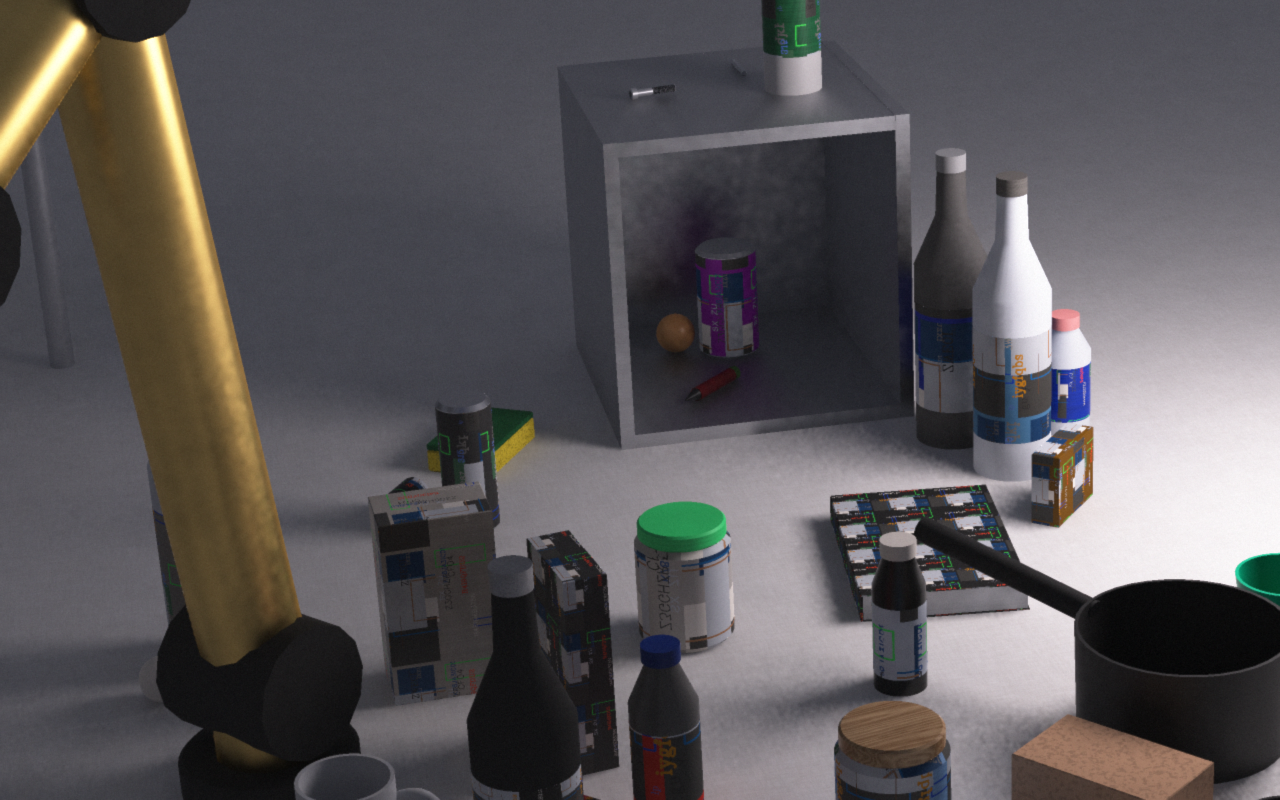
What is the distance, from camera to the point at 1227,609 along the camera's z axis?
211.7 centimetres

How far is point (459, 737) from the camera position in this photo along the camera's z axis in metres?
2.142

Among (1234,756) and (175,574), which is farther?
(175,574)

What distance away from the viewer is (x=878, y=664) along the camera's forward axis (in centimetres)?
216.6

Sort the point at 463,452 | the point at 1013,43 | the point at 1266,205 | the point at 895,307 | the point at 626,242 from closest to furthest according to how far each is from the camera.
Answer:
the point at 463,452
the point at 895,307
the point at 626,242
the point at 1266,205
the point at 1013,43

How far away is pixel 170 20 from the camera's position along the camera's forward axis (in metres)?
1.769

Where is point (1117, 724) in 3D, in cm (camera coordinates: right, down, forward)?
(36.9, 25.1, 201.7)

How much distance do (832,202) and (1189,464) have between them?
0.563m

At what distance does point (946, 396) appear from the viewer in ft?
8.603

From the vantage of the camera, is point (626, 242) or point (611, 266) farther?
point (626, 242)

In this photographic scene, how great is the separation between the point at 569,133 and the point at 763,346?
32.3cm

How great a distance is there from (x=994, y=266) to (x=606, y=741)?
692 mm

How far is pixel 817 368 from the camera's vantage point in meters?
2.832

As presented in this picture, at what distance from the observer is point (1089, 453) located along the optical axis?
2.495 meters

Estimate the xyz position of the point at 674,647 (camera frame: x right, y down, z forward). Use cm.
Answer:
(2.5, 18.3, 192.8)

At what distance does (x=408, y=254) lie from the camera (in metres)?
3.322

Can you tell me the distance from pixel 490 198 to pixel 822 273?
68.0 centimetres

